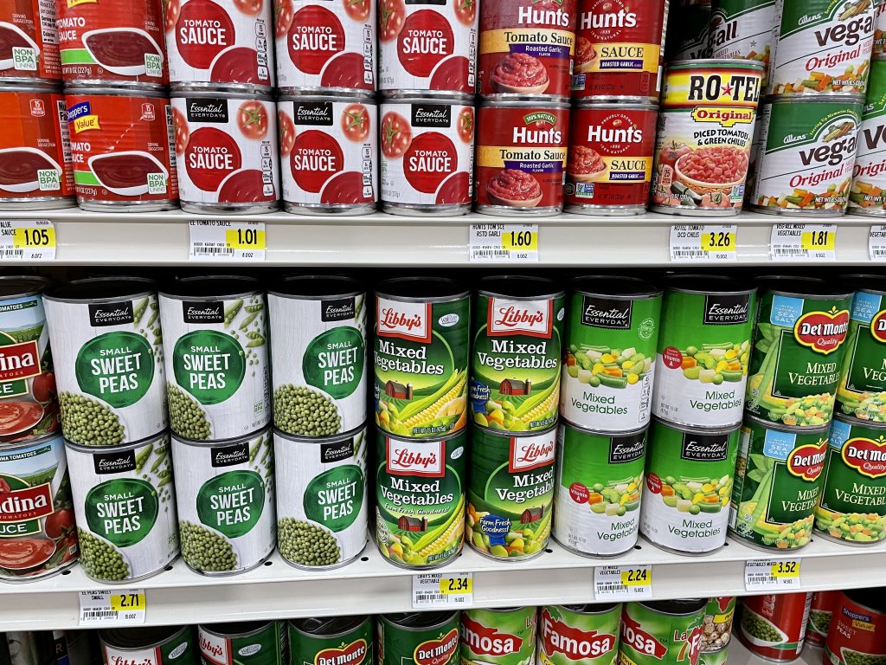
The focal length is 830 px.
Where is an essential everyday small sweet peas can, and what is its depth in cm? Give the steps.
Pixel: (225, 502)
Edge pixels: (225, 573), (227, 440)
Apparent span = sqrt((227 - 225)^2 + (573 - 440)^2) = 133 px
True span: about 10.3 cm
Depth = focal length * true span / apparent span = 830 * 10.3 / 133 = 64.3 cm
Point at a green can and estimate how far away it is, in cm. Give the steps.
Pixel: (421, 356)
Edge pixels: (420, 435), (421, 278)
Apparent span = sqrt((421 - 420)^2 + (435 - 278)^2) = 157 px
True span: about 12.0 cm
Depth = focal length * true span / apparent span = 830 * 12.0 / 157 = 63.4 cm
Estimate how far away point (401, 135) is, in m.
0.60
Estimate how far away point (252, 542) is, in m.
0.66
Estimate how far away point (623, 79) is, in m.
0.61
